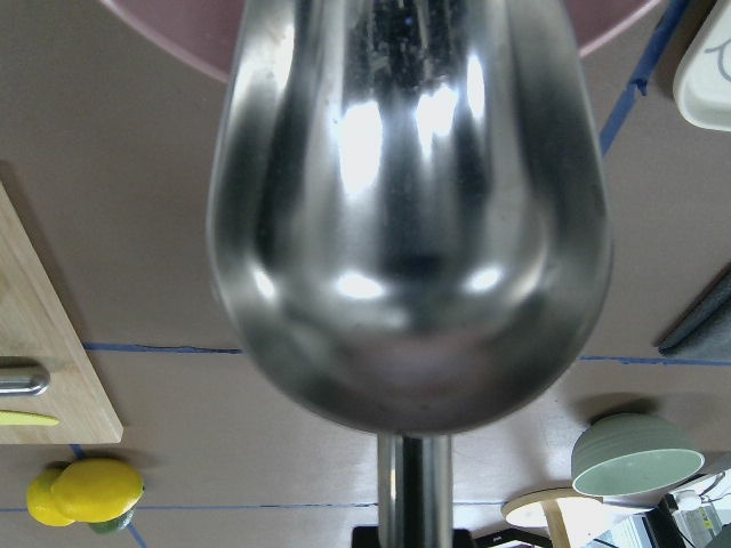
[request] How far from the camera would you say the surface at (x=184, y=532) is? Roughly is fine.
[reply] About 81 cm
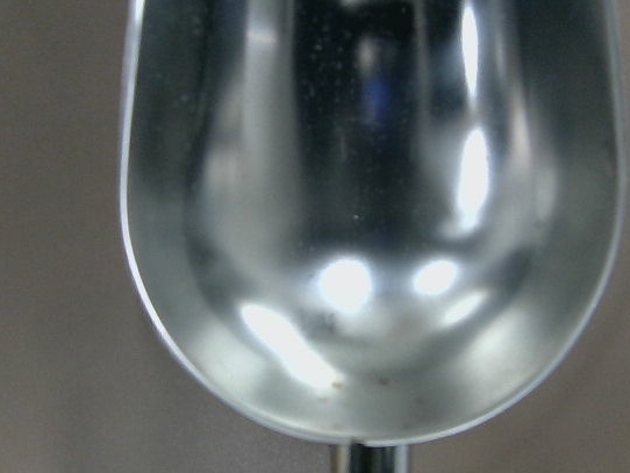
[request] How far from the camera would you say the surface at (x=529, y=375) is? Roughly is fine.
[reply] About 12 cm
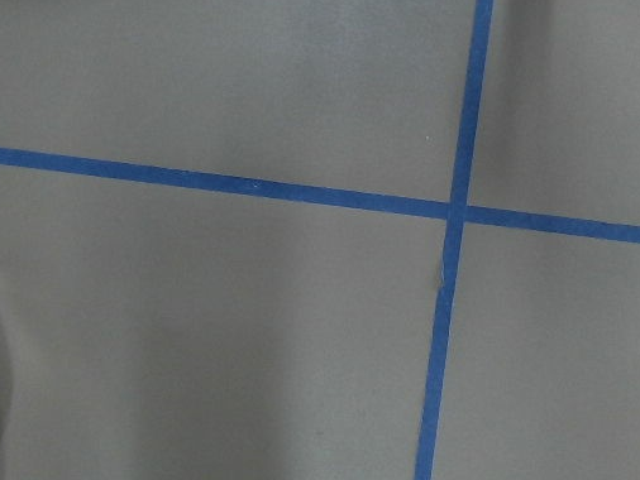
[request] How far from the camera would you say the surface at (x=540, y=265) is? Roughly is fine.
[reply] About 34 cm
